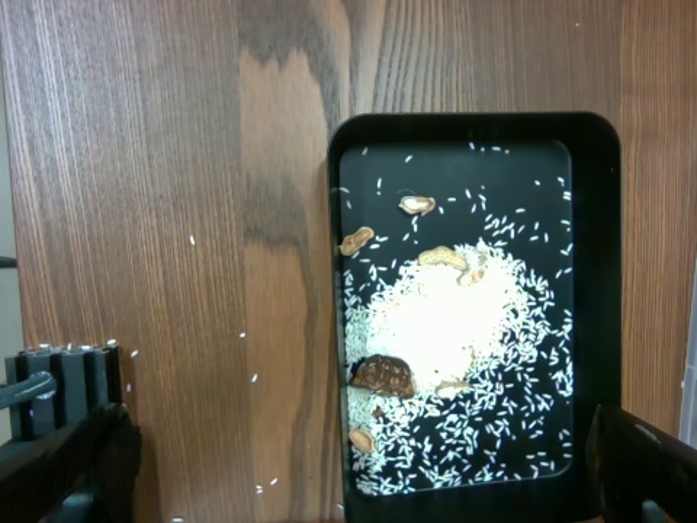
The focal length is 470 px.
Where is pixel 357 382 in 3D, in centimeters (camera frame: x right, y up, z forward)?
(0.7, -8.3, 32.3)

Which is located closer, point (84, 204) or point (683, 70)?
point (84, 204)

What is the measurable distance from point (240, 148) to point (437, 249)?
15.0 cm

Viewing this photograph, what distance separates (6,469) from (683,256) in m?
0.413

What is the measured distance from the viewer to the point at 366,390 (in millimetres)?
329

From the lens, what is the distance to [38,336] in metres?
0.313

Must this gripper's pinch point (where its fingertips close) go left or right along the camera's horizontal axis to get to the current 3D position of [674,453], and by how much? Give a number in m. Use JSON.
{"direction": "right", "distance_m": 0.047}

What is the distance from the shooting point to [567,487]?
13.35 inches

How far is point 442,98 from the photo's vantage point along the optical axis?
0.324 metres

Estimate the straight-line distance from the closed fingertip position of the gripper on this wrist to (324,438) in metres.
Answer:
0.255

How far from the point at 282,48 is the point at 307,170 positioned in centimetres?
8.2

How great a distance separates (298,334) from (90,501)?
0.242 m

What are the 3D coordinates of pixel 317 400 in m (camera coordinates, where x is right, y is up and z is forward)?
(-0.022, -0.097, 0.330)

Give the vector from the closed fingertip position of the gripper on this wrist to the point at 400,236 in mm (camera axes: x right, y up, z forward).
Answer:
(33, 51, 229)

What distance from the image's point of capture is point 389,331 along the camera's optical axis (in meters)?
0.327

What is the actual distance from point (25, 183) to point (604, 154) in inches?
14.76

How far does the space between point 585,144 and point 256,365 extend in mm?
271

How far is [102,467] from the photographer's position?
0.085m

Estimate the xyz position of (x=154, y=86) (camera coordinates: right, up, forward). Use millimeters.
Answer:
(-126, 114, 309)

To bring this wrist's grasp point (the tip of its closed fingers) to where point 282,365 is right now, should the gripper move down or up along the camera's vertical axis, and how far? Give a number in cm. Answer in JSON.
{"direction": "down", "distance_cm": 3.8}

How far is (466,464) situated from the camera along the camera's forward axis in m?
0.339

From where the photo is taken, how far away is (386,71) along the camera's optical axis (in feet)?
1.051

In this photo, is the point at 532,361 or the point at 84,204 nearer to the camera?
the point at 84,204

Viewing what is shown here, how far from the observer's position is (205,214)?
31.7 cm
